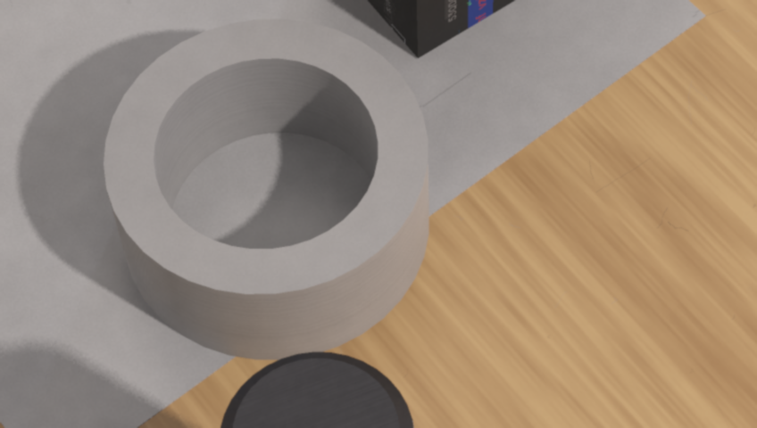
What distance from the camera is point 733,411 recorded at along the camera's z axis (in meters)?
0.707

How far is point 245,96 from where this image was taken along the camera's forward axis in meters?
0.745

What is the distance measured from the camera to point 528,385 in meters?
0.714

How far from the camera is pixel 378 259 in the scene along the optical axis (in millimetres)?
691

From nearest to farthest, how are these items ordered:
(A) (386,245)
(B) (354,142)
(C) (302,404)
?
(C) (302,404) → (A) (386,245) → (B) (354,142)

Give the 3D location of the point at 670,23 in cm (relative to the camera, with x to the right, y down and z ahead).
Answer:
(11.0, -7.2, 78.7)

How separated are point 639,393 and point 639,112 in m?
0.114

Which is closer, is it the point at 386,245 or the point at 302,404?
the point at 302,404

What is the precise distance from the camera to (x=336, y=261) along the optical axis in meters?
0.685

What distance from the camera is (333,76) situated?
2.371ft

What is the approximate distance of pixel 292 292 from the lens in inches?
26.80

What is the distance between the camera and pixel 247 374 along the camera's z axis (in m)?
0.719

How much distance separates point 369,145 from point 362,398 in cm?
18.5

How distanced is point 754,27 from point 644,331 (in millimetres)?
136

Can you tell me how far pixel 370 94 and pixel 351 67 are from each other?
0.044 feet

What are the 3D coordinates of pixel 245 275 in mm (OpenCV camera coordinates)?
(-43, 20, 683)

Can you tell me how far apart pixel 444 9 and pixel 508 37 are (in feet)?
0.108

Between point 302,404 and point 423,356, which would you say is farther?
point 423,356

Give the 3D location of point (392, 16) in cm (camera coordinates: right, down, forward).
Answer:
(0.5, -7.4, 78.1)

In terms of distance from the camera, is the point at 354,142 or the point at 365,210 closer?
the point at 365,210

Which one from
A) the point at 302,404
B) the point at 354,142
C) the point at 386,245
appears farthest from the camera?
the point at 354,142

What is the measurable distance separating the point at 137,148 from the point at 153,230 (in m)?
0.033

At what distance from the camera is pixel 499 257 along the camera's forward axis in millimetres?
739
